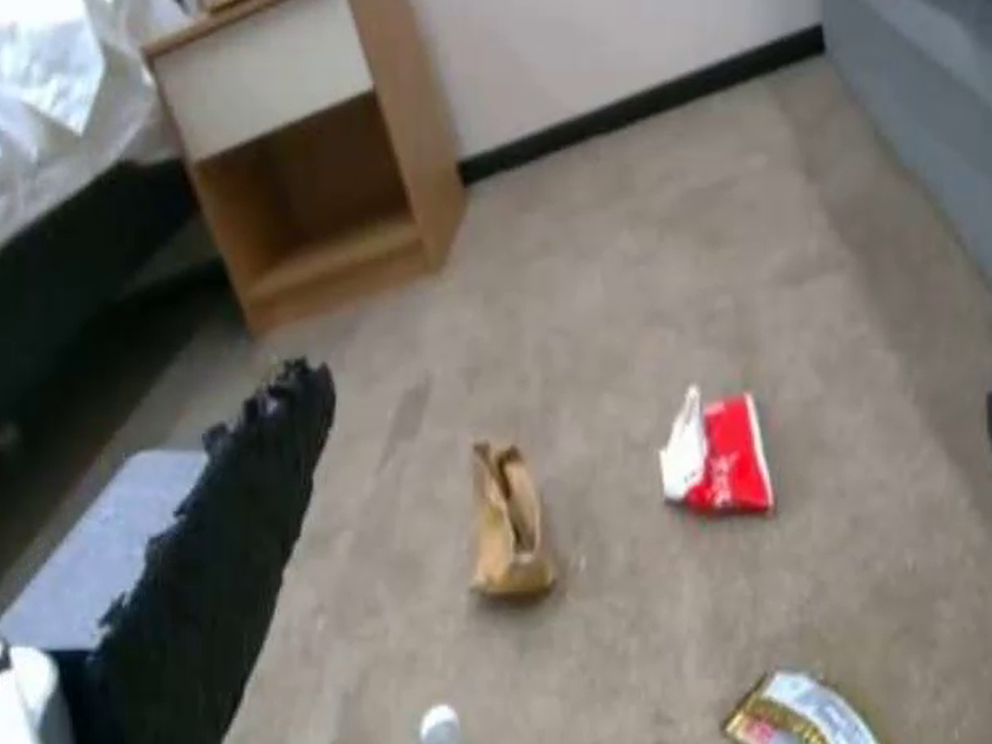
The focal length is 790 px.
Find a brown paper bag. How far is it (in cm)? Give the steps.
Pixel: (511, 545)
Endpoints: (513, 597), (515, 447)
Size in the image = sqrt((515 - 513)**2 + (597 - 447)**2) = 150 px
Physical size ~ 15.1 cm
Depth = focal length * physical size / size in the image = 790 * 15.1 / 150 = 79.5 cm
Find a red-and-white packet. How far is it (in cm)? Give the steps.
Pixel: (716, 473)
Endpoints: (661, 452), (762, 448)
Size in the image = sqrt((762 - 661)**2 + (452 - 448)**2) = 101 px
Physical size ~ 10.9 cm
Depth = focal length * physical size / size in the image = 790 * 10.9 / 101 = 85.3 cm
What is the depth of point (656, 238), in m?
1.29
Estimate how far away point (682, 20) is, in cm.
169.5
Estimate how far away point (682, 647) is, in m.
0.67
